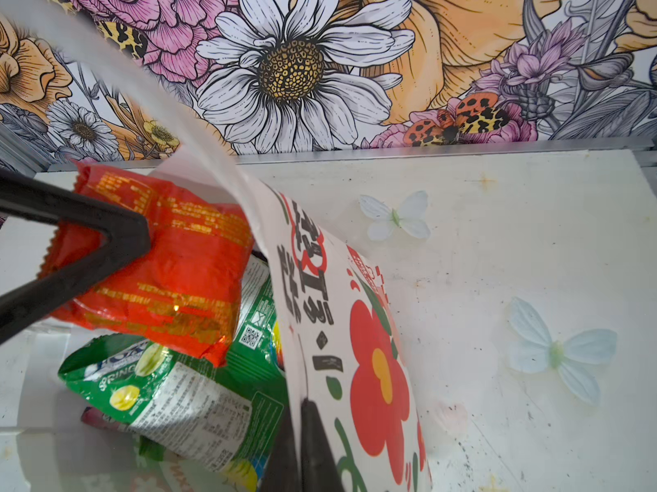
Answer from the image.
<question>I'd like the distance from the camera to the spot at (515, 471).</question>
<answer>From the lens, the spot at (515, 471) is about 285 mm away.</answer>
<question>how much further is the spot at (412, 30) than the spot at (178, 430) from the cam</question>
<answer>Behind the spot at (178, 430), at a greater camera distance, sits the spot at (412, 30), by 237 mm.</answer>
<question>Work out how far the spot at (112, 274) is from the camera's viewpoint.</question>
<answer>The spot at (112, 274) is at a depth of 95 mm.</answer>
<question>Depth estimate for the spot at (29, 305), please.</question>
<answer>As far as I can tell, the spot at (29, 305) is 72 mm from the camera.</answer>
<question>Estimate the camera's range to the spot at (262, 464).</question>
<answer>The spot at (262, 464) sits 161 mm from the camera.</answer>
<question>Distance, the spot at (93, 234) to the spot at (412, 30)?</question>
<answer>Between the spot at (93, 234) and the spot at (412, 30), the distance is 422 mm.</answer>
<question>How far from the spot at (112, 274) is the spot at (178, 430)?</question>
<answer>The spot at (112, 274) lies at a distance from the spot at (178, 430) of about 96 mm.</answer>
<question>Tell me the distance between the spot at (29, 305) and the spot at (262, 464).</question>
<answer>The estimated distance from the spot at (262, 464) to the spot at (29, 305) is 150 mm.</answer>
